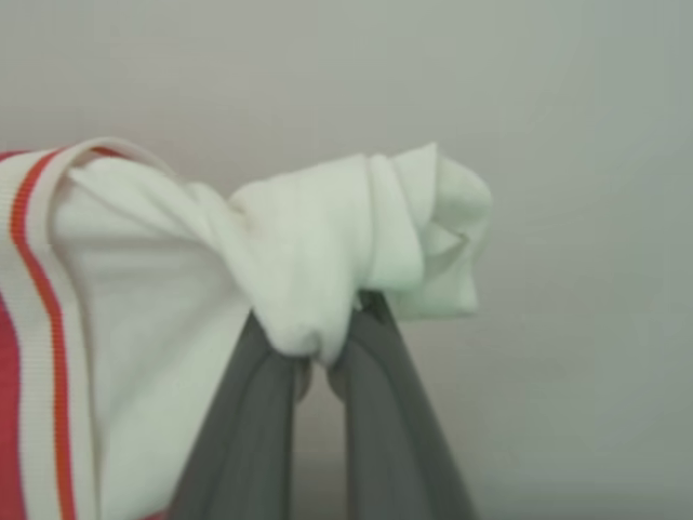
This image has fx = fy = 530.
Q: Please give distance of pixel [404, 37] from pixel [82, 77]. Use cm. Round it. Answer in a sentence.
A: Measured point to point, pixel [404, 37] and pixel [82, 77] are 18 centimeters apart.
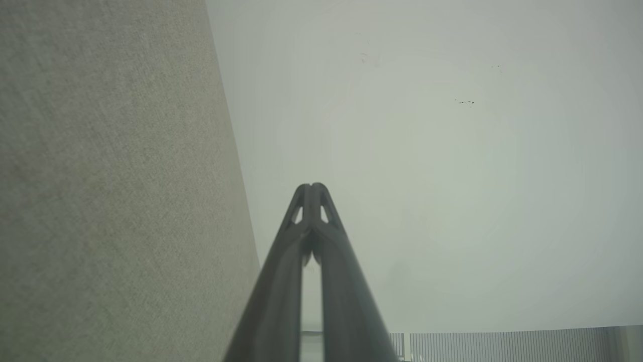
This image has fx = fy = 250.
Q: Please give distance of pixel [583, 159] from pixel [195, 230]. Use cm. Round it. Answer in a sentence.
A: Measured point to point, pixel [583, 159] and pixel [195, 230] are 93 centimeters apart.
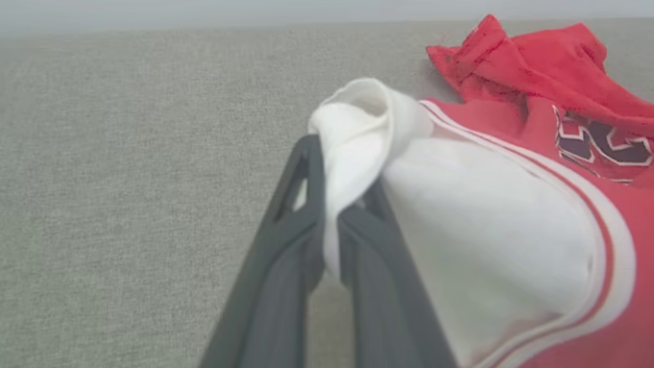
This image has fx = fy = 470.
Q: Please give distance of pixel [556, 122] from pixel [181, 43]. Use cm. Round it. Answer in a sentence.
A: Measured point to point, pixel [556, 122] and pixel [181, 43] are 30 centimeters apart.
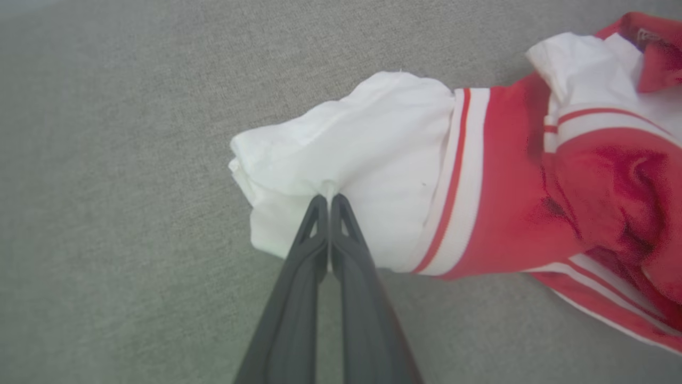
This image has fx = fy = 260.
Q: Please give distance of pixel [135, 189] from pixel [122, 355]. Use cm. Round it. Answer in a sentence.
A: Measured point to point, pixel [135, 189] and pixel [122, 355] are 8 centimeters apart.
